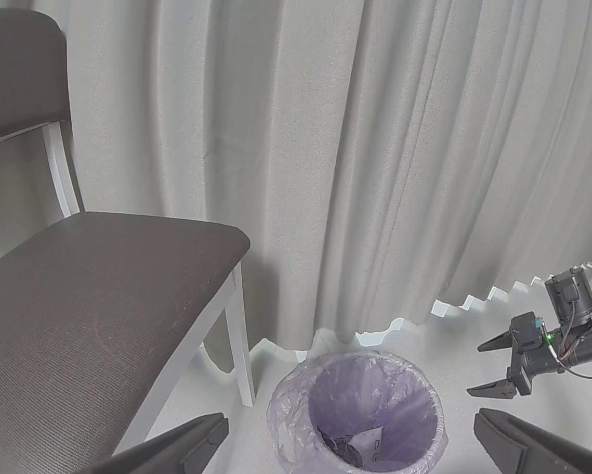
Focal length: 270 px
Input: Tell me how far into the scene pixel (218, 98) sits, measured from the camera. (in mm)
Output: 394 mm
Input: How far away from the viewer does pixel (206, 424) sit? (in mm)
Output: 80 mm
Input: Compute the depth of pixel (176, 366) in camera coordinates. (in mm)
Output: 236 mm
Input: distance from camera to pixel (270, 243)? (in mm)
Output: 606 mm
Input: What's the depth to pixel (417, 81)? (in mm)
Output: 456 mm
